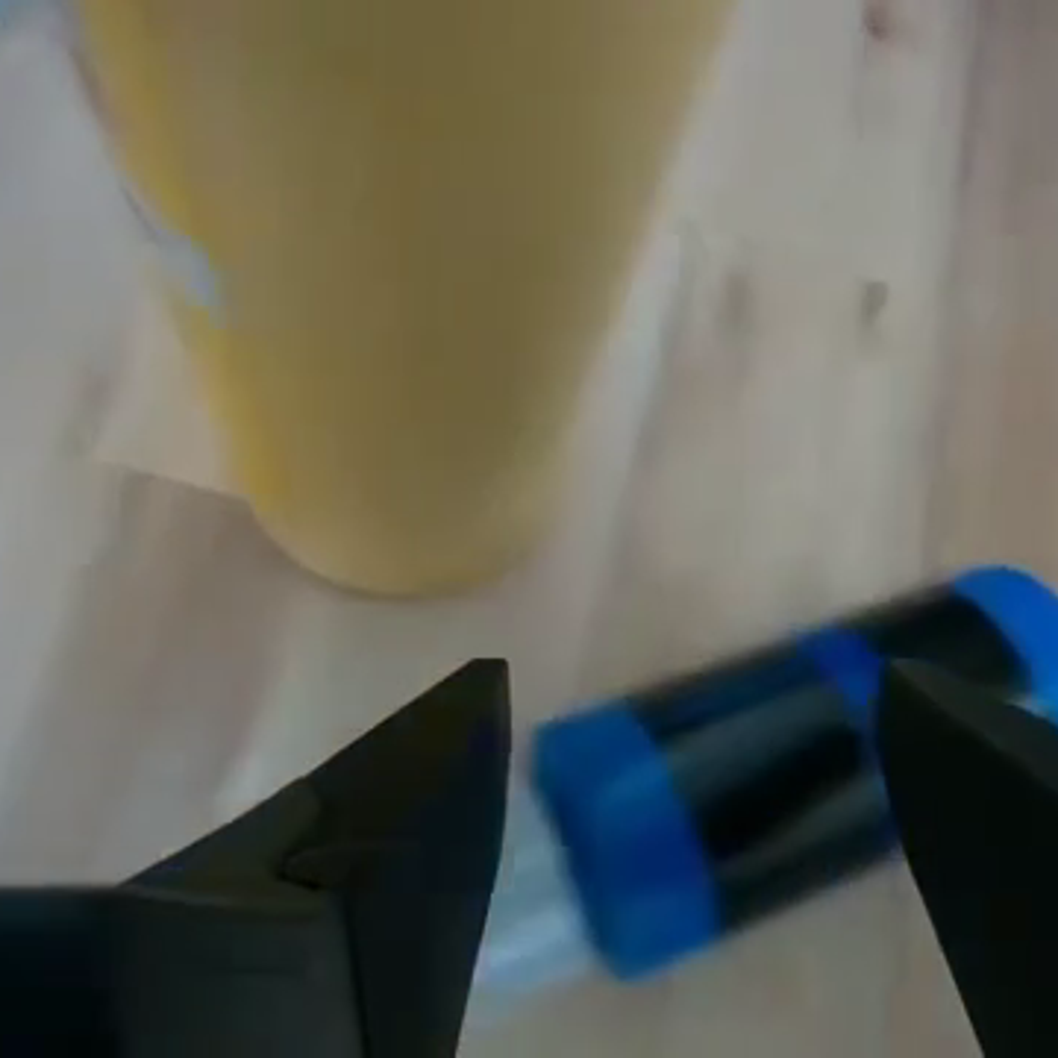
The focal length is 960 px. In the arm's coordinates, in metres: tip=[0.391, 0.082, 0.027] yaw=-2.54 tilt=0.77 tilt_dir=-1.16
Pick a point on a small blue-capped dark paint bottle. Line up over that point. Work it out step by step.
Small blue-capped dark paint bottle: pixel (812, 756)
Going straight down, the gripper lands at: (685, 719)
Gap right in the image ≈ 0.016 m
Gap up in the image ≈ -0.004 m
Image right, in the arm's axes = (cos(yaw), sin(yaw)) = (cos(-2.54), sin(-2.54)) = (-0.824, -0.566)
Image up, in the arm's axes = (-sin(yaw), cos(yaw)) = (0.566, -0.824)
Move = gap right * image right + gap up * image up = 0.016 * (-0.824, -0.566) + (-0.004) * (0.566, -0.824) = (-0.015, -0.006) m
New position = tip + move = (0.391, 0.082) + (-0.015, -0.006) = (0.376, 0.076) m
Distance to move = sqrt((-0.015)^2 + (-0.006)^2) = 0.016 m
Already lined up (within 0.02 m)? 0.016 < 0.02, so yes
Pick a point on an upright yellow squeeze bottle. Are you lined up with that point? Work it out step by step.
Upright yellow squeeze bottle: pixel (404, 265)
Going straight down, the gripper lands at: (685, 719)
Gap right in the image ≈ -0.034 m
Gap up in the image ≈ 0.026 m
Image right, in the arm's axes = (cos(yaw), sin(yaw)) = (cos(-2.54), sin(-2.54)) = (-0.824, -0.566)
Image up, in the arm's axes = (-sin(yaw), cos(yaw)) = (0.566, -0.824)
Move = gap right * image right + gap up * image up = -0.034 * (-0.824, -0.566) + 0.026 * (0.566, -0.824) = (0.043, -0.002) m
New position = tip + move = (0.391, 0.082) + (0.043, -0.002) = (0.434, 0.080) m
Distance to move = sqrt(0.043^2 + (-0.002)^2) = 0.043 m
Lined up (within 0.02 m)? 0.043 >= 0.02, so no
